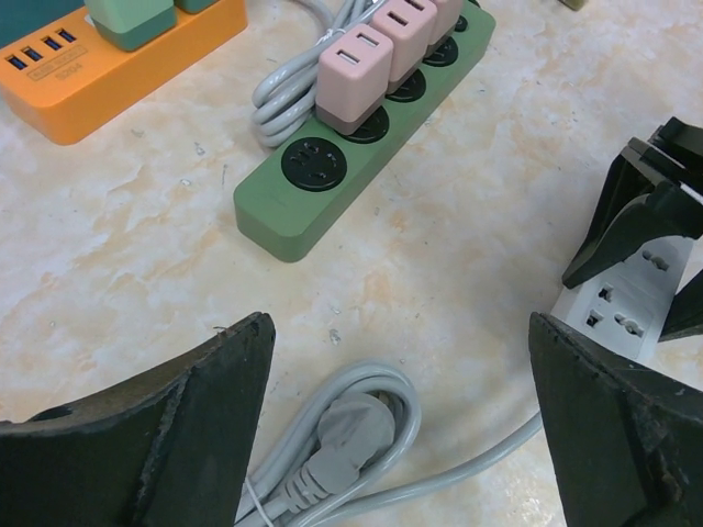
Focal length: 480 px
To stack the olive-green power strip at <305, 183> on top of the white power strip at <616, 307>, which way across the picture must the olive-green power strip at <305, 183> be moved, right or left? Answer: right
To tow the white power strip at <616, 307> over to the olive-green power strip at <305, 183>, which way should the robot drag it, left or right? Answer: left
